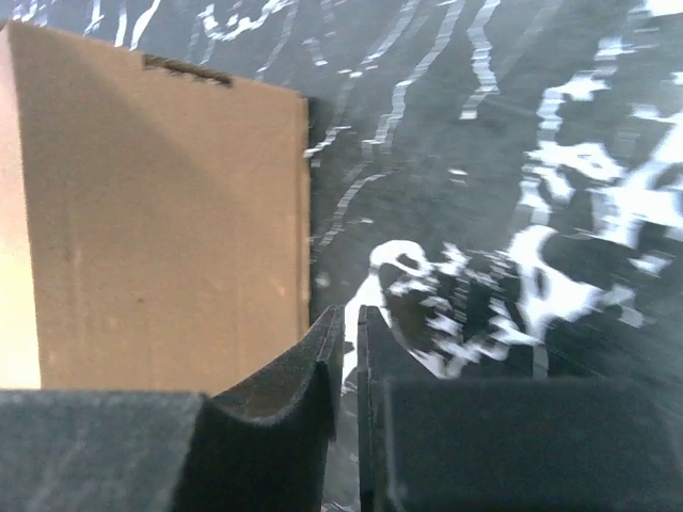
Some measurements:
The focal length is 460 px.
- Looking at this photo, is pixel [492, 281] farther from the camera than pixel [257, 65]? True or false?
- false
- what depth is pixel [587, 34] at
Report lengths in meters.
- 0.119 meters
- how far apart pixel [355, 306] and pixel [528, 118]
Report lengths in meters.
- 0.089 meters
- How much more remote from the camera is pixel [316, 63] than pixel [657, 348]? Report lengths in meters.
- 0.062 meters
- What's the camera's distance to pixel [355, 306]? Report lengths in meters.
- 0.177 meters
